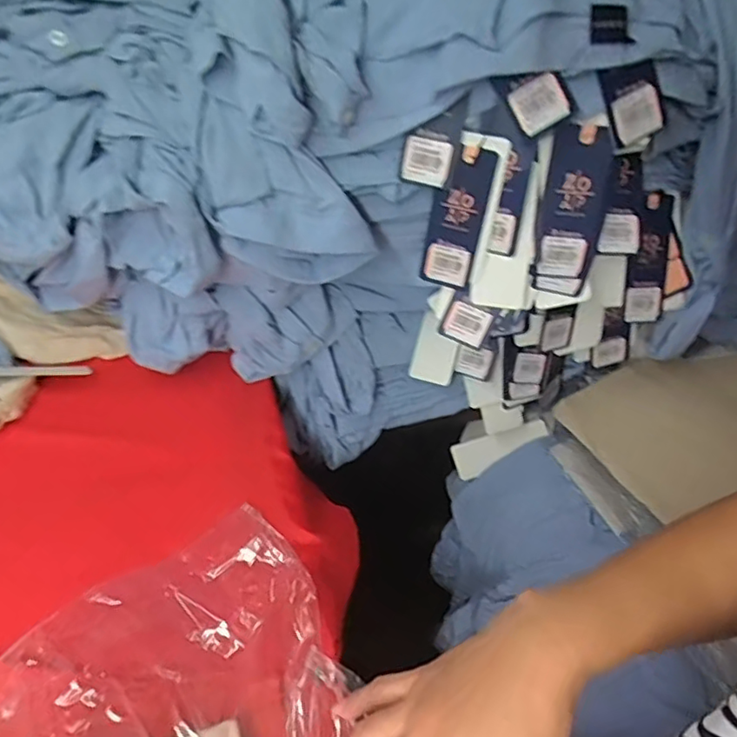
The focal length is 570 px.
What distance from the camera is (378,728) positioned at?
1.047 feet

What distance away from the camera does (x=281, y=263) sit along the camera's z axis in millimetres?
476

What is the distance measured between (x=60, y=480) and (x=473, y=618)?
0.459m

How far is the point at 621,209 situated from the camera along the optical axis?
47.1 centimetres

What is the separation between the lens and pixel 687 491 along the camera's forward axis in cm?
53.9

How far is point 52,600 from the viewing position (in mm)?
426

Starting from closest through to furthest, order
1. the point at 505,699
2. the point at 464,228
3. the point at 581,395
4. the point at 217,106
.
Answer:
the point at 505,699, the point at 217,106, the point at 464,228, the point at 581,395

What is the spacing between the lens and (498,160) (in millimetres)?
442

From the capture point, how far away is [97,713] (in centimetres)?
32.0

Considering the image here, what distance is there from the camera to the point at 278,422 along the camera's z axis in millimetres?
532

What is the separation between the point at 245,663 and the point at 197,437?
0.666 ft

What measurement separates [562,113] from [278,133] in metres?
0.205

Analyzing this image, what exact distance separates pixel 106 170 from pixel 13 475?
0.867 ft

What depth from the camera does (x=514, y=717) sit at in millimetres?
286

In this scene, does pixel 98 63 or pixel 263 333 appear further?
pixel 263 333

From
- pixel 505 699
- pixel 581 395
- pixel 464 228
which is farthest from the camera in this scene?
pixel 581 395

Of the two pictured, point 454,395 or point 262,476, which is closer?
point 262,476

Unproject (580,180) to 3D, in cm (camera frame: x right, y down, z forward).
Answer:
(16.4, -14.6, 44.5)

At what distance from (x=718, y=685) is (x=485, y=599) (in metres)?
0.228

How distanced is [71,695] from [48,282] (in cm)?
31.3

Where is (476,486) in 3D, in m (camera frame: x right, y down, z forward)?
(0.134, 0.146, 0.714)

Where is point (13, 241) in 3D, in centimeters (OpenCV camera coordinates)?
(-27.0, -9.7, 43.7)
